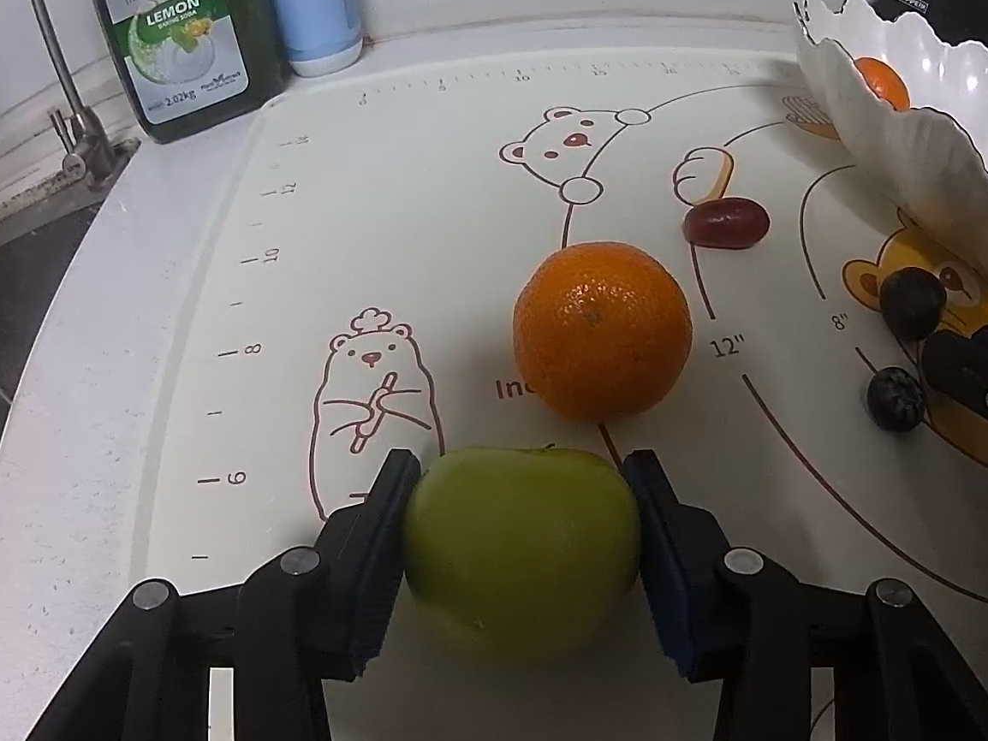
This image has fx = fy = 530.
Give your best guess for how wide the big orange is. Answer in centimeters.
The width of the big orange is 4.7 cm.
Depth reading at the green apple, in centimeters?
In this image, the depth of the green apple is roughly 8.2 cm.
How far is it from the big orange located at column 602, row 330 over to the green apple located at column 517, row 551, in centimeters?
The direct distance between the big orange and the green apple works out to 6.0 cm.
